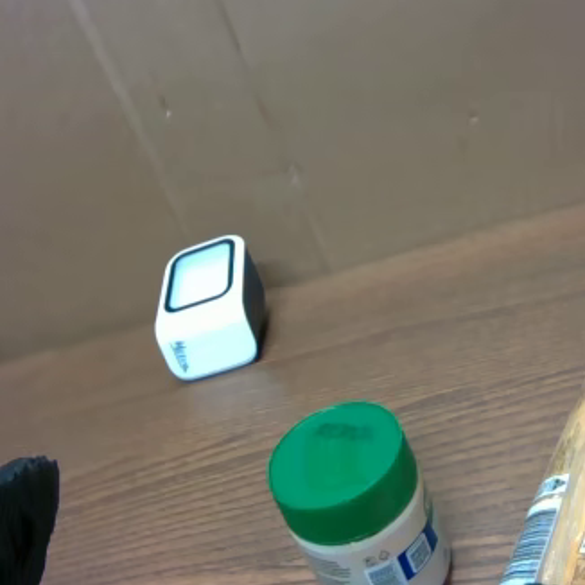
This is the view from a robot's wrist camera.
would 2 inches of forward travel leave the gripper short of the jar
Return a boolean.

true

In the left-right direction, how far is the jar from the fingers?

right by 0.2 inches

